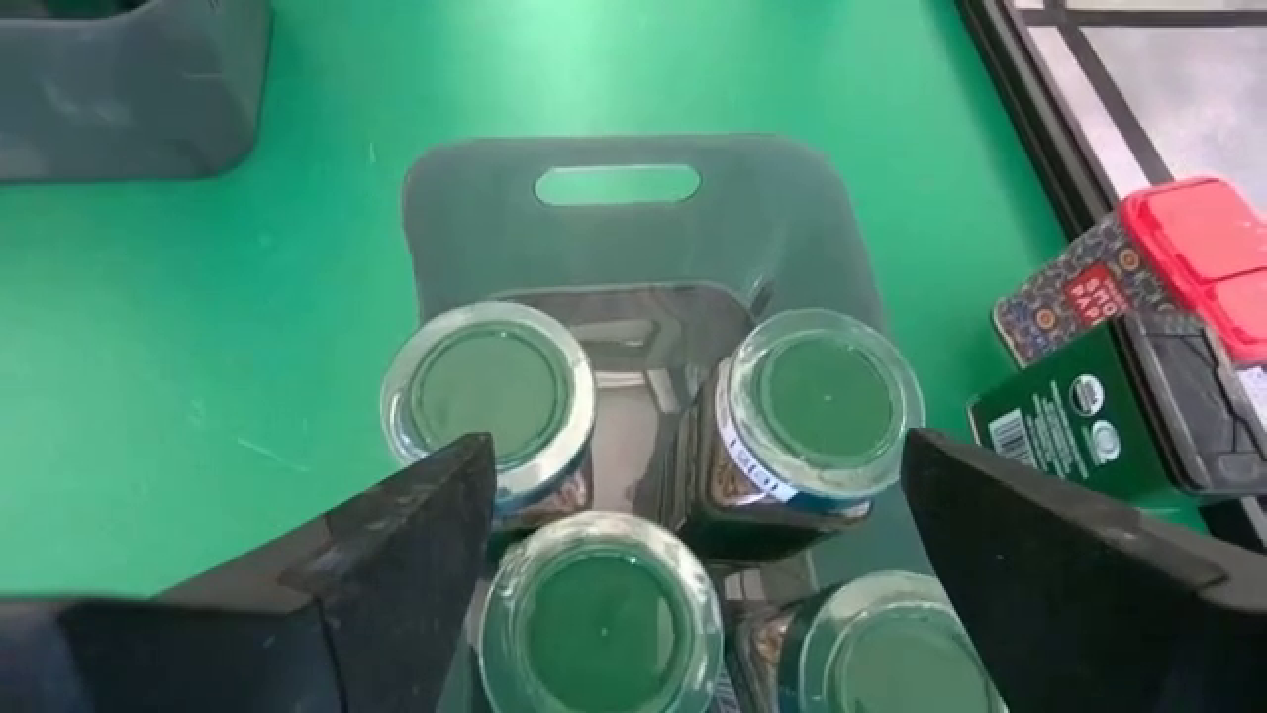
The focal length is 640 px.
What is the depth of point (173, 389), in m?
0.240
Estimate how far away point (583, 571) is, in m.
0.121
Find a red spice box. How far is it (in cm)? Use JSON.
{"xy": [1172, 254], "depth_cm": 21.2}
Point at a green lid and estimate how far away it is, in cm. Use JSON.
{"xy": [489, 385], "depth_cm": 13.4}
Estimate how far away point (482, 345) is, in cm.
13.8
